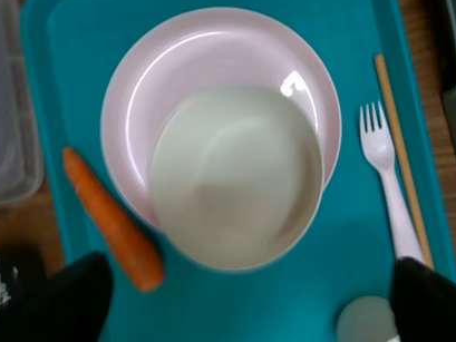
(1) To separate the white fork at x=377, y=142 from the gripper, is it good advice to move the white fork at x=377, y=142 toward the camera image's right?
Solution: yes
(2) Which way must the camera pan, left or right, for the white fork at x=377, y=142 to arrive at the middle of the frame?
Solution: right
